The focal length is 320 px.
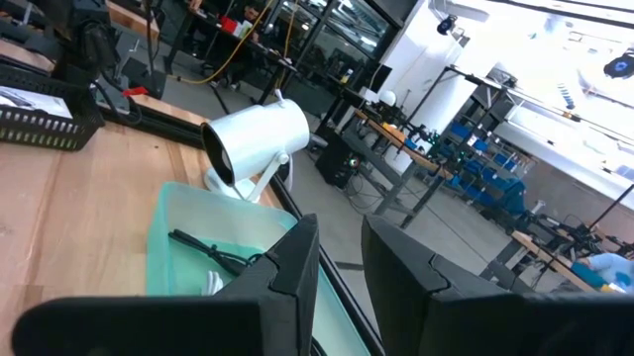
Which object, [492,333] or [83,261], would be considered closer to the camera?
[492,333]

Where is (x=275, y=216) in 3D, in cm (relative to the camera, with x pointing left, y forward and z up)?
(5.6, 45.2, -5.8)

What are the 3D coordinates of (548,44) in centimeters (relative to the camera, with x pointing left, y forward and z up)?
(-318.4, 435.3, 179.3)

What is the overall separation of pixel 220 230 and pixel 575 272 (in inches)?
95.81

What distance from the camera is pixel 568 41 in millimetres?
4292

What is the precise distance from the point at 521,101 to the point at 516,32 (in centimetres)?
104.4

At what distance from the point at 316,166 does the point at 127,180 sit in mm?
3290

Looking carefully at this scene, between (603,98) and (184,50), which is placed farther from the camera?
(603,98)

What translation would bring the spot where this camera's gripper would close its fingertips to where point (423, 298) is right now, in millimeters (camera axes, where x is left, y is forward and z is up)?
(-10, -47, -5)

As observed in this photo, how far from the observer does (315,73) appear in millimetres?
4815

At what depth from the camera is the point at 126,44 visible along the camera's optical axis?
1.39 meters

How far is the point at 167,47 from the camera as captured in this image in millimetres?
3700

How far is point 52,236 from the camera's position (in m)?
0.30

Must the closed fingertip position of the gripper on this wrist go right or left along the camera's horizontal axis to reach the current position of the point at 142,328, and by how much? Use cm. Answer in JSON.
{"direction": "left", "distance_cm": 2.9}

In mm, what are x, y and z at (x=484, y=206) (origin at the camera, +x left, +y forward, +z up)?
(-2657, 5028, -493)

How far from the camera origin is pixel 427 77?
5166 millimetres

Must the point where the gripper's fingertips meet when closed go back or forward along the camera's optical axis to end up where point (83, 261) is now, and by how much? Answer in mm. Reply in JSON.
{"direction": "forward", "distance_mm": 191}

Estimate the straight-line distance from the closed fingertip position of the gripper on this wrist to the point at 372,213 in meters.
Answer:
3.33

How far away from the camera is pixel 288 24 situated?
4409mm

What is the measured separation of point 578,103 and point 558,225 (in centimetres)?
277.7

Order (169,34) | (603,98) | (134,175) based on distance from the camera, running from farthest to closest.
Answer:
(603,98) → (169,34) → (134,175)

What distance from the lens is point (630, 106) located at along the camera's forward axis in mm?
4034

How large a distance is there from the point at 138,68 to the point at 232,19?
7.004 feet

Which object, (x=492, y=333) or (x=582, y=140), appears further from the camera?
(x=582, y=140)

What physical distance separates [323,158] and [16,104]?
132.17 inches

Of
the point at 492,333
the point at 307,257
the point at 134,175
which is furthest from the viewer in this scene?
the point at 134,175

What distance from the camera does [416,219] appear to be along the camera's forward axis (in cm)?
397.9
